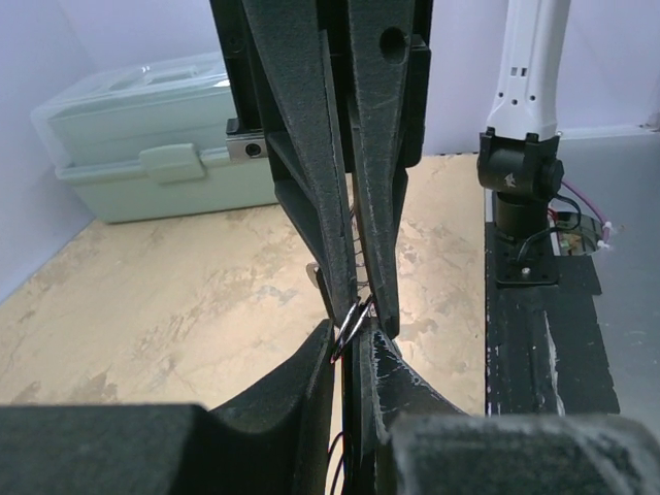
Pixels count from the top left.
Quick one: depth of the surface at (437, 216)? approx. 0.636 m
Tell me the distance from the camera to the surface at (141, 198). approx. 0.769 m
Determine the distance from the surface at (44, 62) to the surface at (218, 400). approx. 0.702 m
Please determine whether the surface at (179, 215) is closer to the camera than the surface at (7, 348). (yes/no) no
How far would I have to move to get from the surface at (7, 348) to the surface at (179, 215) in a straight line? approx. 0.303 m
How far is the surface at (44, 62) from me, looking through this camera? approx. 0.819 m
